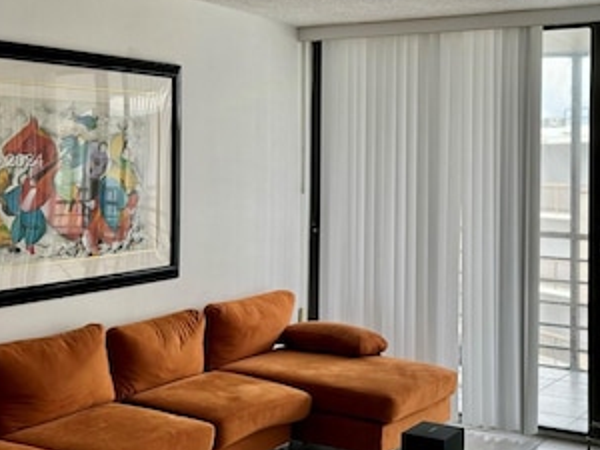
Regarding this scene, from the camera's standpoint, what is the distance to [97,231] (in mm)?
4741

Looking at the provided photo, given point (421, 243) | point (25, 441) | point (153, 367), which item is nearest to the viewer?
point (25, 441)

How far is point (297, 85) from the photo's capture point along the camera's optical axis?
605 cm

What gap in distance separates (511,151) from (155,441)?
262 cm

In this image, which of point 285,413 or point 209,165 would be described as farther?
point 209,165

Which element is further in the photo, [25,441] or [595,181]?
[595,181]

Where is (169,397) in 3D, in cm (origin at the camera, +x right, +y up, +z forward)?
(-61, -81, 449)

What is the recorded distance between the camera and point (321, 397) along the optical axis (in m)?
4.71

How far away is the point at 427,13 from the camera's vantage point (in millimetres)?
5282

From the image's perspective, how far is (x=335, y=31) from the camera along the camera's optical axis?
5836mm

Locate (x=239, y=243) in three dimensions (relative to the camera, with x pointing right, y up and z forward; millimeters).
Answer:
(-362, -105, 5668)

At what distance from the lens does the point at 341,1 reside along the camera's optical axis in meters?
5.02

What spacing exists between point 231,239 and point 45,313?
137 centimetres

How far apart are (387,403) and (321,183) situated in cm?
195

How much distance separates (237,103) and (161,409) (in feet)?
6.59

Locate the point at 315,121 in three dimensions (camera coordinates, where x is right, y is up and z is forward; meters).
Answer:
(0.10, 0.70, 6.06)

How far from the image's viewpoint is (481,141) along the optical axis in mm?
5358

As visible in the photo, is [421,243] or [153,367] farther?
[421,243]

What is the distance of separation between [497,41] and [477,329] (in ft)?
5.73

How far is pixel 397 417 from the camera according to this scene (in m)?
4.59

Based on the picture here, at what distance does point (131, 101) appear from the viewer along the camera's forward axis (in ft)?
16.0

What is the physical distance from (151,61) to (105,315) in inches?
53.4

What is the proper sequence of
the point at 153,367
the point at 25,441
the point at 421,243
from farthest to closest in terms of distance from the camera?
the point at 421,243 > the point at 153,367 > the point at 25,441
